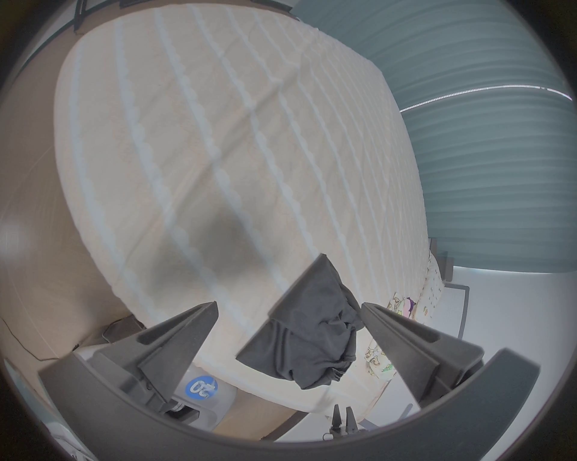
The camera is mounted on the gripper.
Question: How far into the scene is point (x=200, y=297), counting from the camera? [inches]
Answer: 6.3 inches

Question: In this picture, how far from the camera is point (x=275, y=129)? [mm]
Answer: 213 millimetres

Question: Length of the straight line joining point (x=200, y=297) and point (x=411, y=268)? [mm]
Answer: 938 millimetres

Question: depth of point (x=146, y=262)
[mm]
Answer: 127 millimetres

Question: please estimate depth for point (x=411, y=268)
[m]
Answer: 0.687 metres

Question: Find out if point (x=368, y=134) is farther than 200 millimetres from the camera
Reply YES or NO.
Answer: YES

